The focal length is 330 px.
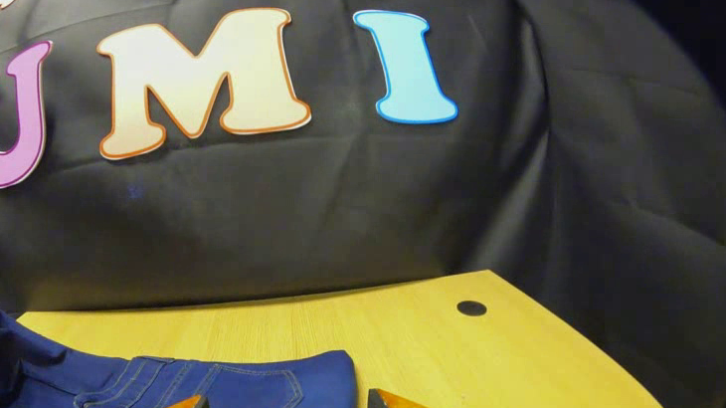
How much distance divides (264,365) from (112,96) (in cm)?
57.5

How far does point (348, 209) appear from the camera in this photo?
571 mm

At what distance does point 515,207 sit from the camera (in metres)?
0.701

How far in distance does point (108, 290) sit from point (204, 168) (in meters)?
0.359

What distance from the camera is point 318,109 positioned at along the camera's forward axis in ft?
1.744

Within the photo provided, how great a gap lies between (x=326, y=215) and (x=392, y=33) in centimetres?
44.5

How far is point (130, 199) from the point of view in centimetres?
45.3

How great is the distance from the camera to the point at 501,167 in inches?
26.20

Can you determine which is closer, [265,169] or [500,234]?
[265,169]

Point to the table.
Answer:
[545, 393]

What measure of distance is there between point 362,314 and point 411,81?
1.627 feet

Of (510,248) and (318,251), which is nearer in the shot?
(318,251)

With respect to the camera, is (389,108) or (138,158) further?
(389,108)

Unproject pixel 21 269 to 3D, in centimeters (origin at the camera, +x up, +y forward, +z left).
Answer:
(-12.0, 38.4, 76.2)

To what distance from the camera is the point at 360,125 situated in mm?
555

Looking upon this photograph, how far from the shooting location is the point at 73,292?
1.451 feet

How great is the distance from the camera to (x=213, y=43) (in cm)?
46.8

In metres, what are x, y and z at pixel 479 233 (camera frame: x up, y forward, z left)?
(-0.063, 0.679, -0.266)
